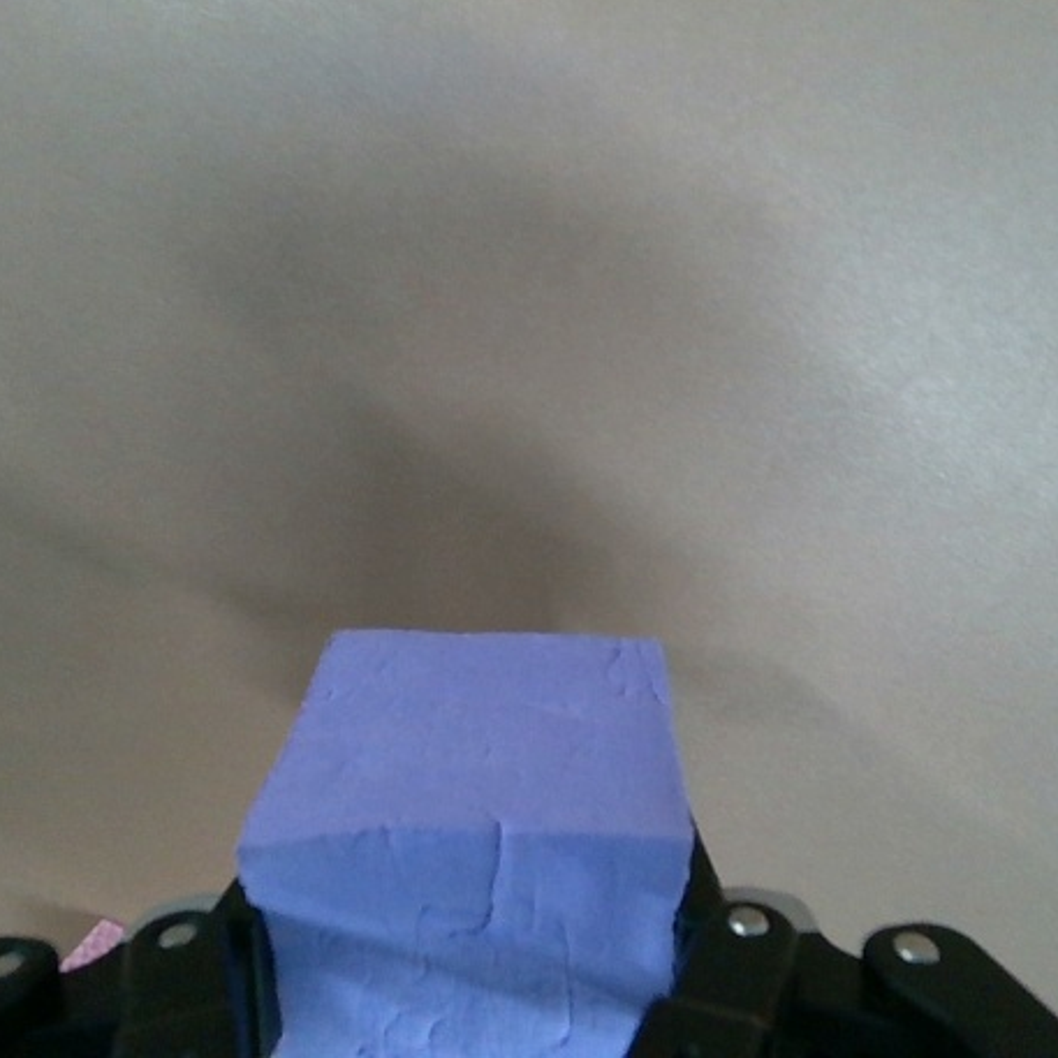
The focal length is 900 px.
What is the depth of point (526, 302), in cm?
20.7
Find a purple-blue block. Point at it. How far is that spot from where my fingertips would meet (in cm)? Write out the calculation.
Where the fingertips would meet: at (488, 832), depth ≈ 16.4 cm
Purple-blue block: at (466, 843), depth ≈ 11.5 cm
Ahead = object depth − fingertip depth = 11.5 − 16.4 = -4.9 cm
Right of the fingertips ≈ 0.0 cm
Down from the fingertips ≈ -1.6 cm
Total distance = √(ahead² + right² + down²) = √((-4.9)² + 0.0² + (-1.6)²) = 5.2 cm
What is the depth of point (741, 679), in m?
0.221
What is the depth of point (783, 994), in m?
0.099
